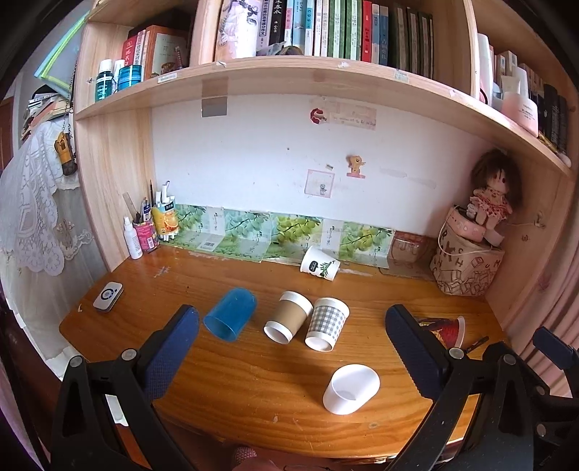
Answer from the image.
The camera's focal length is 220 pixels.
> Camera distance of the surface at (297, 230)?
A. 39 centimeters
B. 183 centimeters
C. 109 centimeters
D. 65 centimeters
D
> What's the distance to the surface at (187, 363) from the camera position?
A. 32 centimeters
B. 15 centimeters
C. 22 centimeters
A
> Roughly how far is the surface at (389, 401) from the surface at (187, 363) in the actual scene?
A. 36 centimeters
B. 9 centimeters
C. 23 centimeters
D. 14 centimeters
A
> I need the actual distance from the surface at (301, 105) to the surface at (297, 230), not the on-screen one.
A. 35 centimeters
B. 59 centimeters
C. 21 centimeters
A
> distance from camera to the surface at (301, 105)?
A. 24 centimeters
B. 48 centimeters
B
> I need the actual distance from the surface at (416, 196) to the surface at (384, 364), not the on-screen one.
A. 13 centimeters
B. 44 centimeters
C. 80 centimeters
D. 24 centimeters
B
